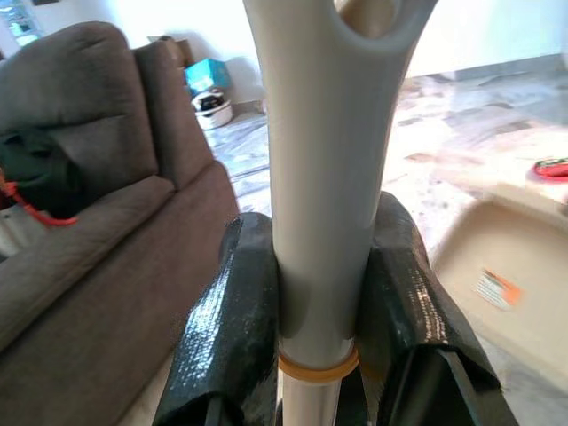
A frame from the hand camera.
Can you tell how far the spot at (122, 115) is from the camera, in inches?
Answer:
33.6 in
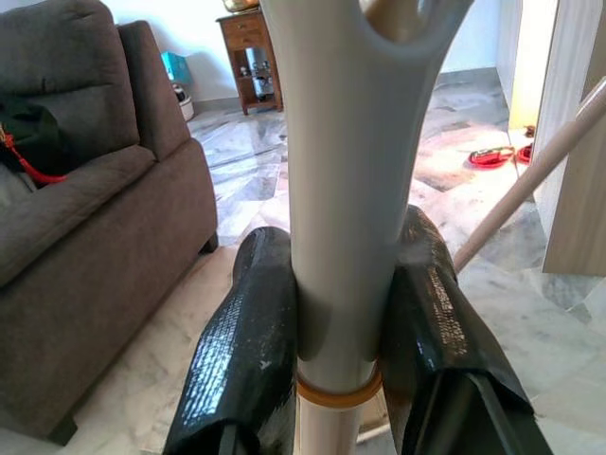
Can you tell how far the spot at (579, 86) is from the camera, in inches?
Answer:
32.1 in
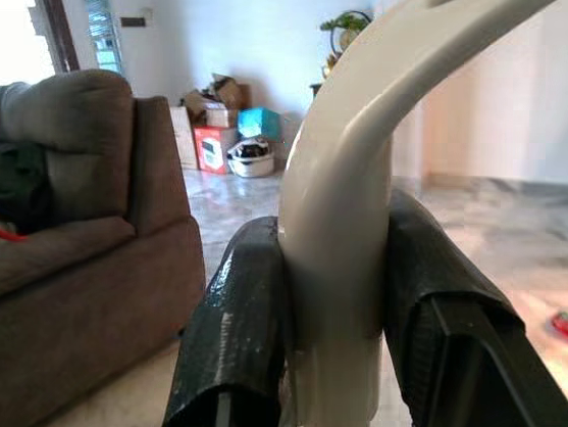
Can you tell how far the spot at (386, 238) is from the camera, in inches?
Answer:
2.9 in
